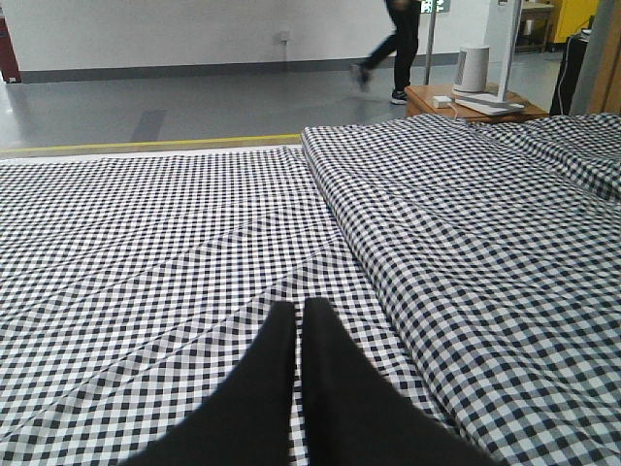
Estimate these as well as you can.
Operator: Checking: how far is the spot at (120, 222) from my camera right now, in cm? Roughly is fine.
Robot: 109 cm
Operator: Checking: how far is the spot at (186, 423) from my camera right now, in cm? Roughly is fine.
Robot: 7 cm
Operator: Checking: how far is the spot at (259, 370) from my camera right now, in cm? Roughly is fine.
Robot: 8 cm
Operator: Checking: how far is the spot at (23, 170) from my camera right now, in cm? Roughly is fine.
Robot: 138 cm
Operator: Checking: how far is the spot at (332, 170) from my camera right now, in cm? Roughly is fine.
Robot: 116 cm
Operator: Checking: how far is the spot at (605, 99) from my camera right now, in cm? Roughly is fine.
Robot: 158 cm
